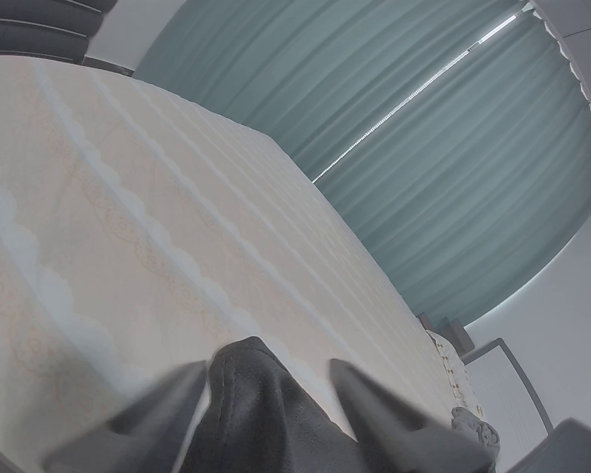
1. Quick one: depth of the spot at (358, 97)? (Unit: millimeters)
I'd estimate 1169 mm.
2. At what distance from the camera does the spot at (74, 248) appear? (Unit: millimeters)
I'd estimate 74 mm.
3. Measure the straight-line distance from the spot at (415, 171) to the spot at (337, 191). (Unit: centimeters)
~49.3 cm
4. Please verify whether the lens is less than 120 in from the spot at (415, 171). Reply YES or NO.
YES
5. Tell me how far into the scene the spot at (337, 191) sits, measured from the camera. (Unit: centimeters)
Looks like 133.3 cm.
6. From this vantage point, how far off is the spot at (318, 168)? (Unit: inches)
Estimated at 51.8 in.
